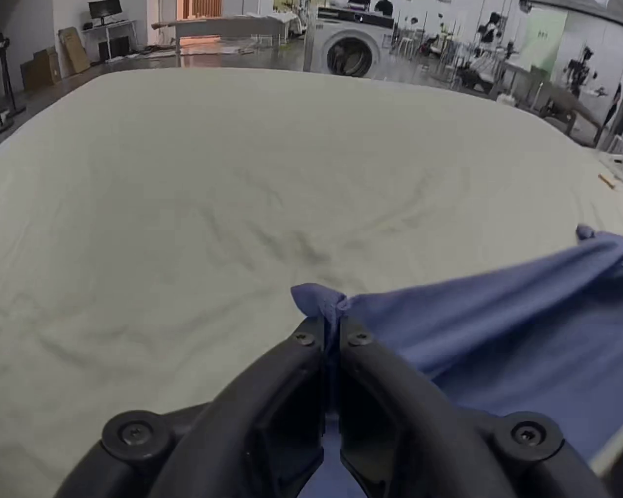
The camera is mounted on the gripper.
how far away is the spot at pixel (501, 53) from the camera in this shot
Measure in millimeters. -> 3325 millimeters
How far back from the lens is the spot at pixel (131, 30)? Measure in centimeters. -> 379 centimeters
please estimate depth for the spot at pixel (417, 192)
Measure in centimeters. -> 38 centimeters
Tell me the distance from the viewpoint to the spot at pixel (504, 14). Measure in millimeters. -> 3928 millimeters
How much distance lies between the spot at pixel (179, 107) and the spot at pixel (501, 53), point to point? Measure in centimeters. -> 565 centimeters
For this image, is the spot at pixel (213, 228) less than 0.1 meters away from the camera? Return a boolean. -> false
